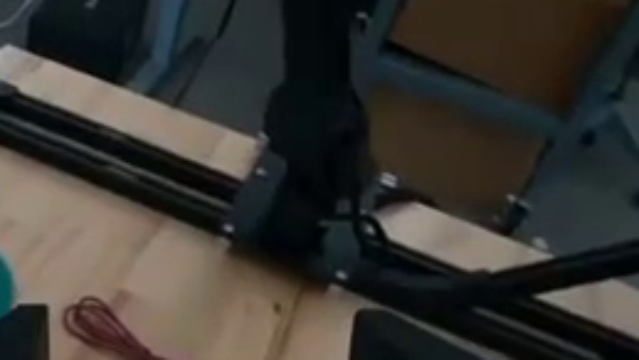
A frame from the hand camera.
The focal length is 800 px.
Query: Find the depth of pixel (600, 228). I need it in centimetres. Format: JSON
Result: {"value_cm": 263.0}
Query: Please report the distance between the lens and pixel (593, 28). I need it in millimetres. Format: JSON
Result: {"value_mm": 2543}
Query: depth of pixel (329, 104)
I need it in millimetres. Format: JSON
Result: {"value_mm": 653}
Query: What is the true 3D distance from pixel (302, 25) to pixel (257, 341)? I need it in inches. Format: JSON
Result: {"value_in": 10.1}
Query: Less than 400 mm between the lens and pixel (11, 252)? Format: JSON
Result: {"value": false}
